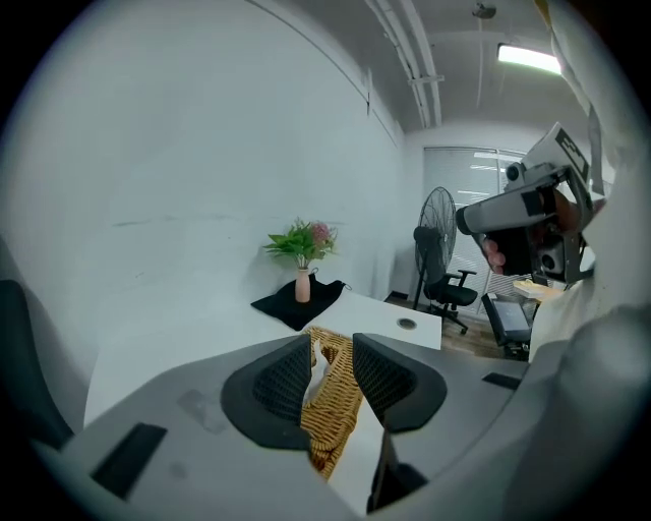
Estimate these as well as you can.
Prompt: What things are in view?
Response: In view are a wicker basket, a vase with flowers, a dark cloth, a white table, black gripper jaws, an office chair, a standing fan, a ceiling light and a handheld device.

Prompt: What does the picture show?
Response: A gripper's black jaws are on either side of a wicker basket at a white table, with a vase of flowers on a dark cloth beyond it.

Prompt: Distance from camera: which is greater, the surface at <402, 352> or the small flower vase at <301, 284>? Use a full sentence.
Response: Of the two, the surface at <402, 352> and the small flower vase at <301, 284>, the farther is the small flower vase at <301, 284>.

Prompt: From where this photo was taken, how far away is the surface at <247, 145> (cm)? Use a full sentence.
Response: The z-distance from the camera to the surface at <247, 145> is 40.4 cm.

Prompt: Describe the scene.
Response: A fisheye view shows a white table against a plain white wall, with a wicker basket between the black jaws of a gripper. Behind the basket, a pink vase holding green leaves and pink flowers stands on a dark cloth. Further back are a black office chair, a standing fan and a window with blinds, and on the right a hand holds a grey and black device.

Prompt: Which is farther from the spot the photo was taken from, the surface at <210, 224> or the surface at <397, 198>? Use a full sentence.
Response: Between the surface at <210, 224> and the surface at <397, 198>, the greater distance from the camera belongs to the surface at <397, 198>.

Prompt: Hey, which is nearer the camera, the surface at <424, 209> or the surface at <224, 205>? Use a full sentence.
Response: Out of the surface at <424, 209> and the surface at <224, 205>, closest to the camera is the surface at <224, 205>.

